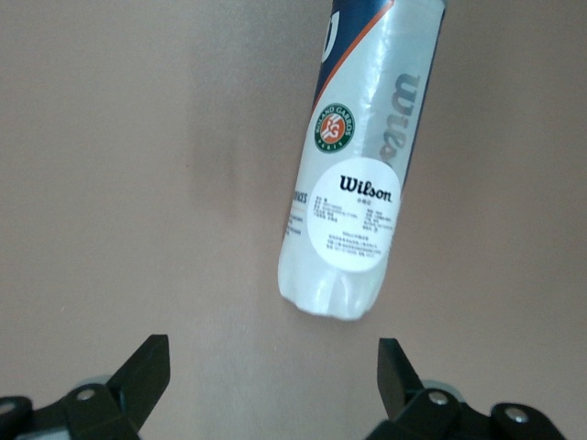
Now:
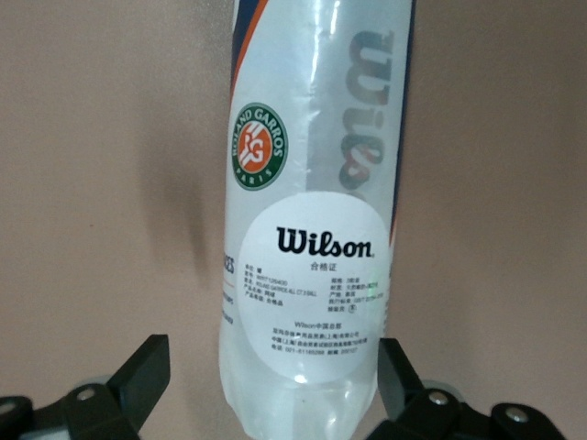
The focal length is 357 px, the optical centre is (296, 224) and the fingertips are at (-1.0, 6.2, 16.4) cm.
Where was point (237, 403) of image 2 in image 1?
[294, 285]
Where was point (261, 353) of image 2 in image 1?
[319, 250]
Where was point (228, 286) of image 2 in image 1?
[299, 211]
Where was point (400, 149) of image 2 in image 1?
[414, 142]
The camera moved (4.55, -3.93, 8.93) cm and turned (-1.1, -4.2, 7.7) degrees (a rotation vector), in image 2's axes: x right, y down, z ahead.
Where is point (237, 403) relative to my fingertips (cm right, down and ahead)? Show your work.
Same point in image 1: (294, 285)
Lens distortion: small
Corrected for the turn = (294, 285) rotated by (1.1, 4.2, -7.7) degrees = (328, 276)
Parallax in y = 276 - 403 = -127 px
Pixels from centre = 276 - 224 = 52 px
Depth = (focal length * move down - pixels from centre * move ahead) / parallax = (357 * (-3.93) - 52 * 8.93) / (-127) = (-1403.01 - 464.36) / (-127) = -1867.37 / (-127) = 14.7 cm
Right of the camera = (x - centre x) * depth / focal length = (237 - 296) * 14.7 / 357 = -2.4 cm
Down from the camera = (y - centre y) * depth / focal length = (403 - 224) * 14.7 / 357 = 7.4 cm
Offset = (right, down, depth) - fingertips = (-2.4, 7.4, 14.7) - (-1.0, 6.2, 16.4) = (-1.4, 1.2, -1.7) cm
Would closing now pinch that exact spot? maybe
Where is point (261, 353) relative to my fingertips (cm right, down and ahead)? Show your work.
Same point in image 1: (319, 250)
Lens distortion: small
Corrected for the turn = (319, 250) rotated by (1.1, 4.2, -7.7) degrees = (348, 238)
Parallax in y = 238 - 353 = -115 px
Pixels from centre = 238 - 224 = 14 px
Depth = (focal length * move down - pixels from centre * move ahead) / parallax = (357 * (-3.93) - 14 * 8.93) / (-115) = (-1403.01 - 125.02) / (-115) = -1528.03 / (-115) = 13.3 cm
Right of the camera = (x - centre x) * depth / focal length = (261 - 296) * 13.3 / 357 = -1.3 cm
Down from the camera = (y - centre y) * depth / focal length = (353 - 224) * 13.3 / 357 = 4.8 cm
Offset = (right, down, depth) - fingertips = (-1.3, 4.8, 13.3) - (-1.0, 6.2, 16.4) = (-0.3, -1.4, -3.1) cm
Would closing now pinch that exact spot? maybe
